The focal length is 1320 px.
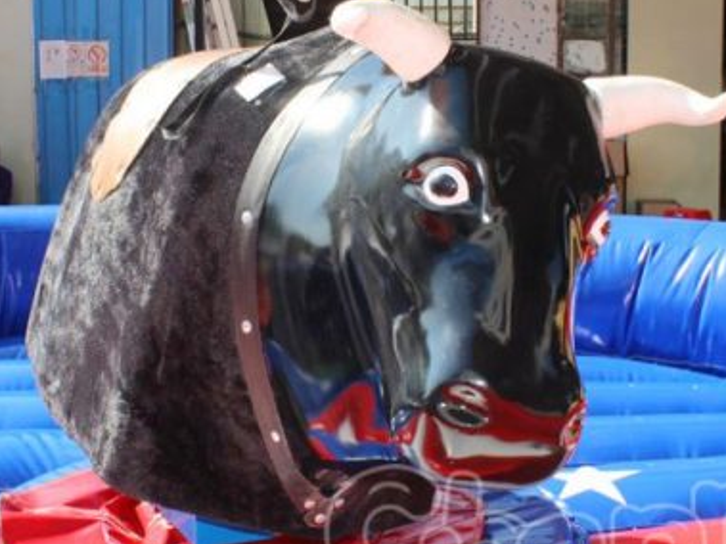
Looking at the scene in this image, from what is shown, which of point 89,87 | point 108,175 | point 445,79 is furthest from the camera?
point 89,87

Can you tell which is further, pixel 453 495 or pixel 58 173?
pixel 58 173

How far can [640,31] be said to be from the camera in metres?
10.4

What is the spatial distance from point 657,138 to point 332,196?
924 cm

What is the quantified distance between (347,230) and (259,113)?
250 millimetres

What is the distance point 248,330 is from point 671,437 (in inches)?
62.4

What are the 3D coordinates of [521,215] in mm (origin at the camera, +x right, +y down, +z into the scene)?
(184, -65, 1532)

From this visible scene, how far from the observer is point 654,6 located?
10354 mm

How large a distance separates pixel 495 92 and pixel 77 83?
820 cm

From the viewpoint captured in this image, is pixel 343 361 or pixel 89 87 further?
pixel 89 87

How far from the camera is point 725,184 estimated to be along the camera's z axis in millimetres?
12447

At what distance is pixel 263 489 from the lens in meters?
1.77

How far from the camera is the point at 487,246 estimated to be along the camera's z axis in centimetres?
151

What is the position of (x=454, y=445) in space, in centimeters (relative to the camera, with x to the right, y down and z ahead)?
(10, 19, 148)

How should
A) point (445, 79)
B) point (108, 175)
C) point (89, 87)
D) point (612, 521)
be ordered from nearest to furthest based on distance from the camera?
point (445, 79) < point (108, 175) < point (612, 521) < point (89, 87)

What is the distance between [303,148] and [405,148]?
18 cm

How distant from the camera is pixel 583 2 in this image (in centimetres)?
1036

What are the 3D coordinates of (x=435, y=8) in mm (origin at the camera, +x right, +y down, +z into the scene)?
(803, -2909, 14603)

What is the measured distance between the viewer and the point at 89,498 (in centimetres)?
218

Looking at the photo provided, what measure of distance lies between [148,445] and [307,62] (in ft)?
1.88

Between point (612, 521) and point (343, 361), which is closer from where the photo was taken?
point (343, 361)

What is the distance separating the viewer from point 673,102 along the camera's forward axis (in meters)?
1.77

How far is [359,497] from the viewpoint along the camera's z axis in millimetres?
1803
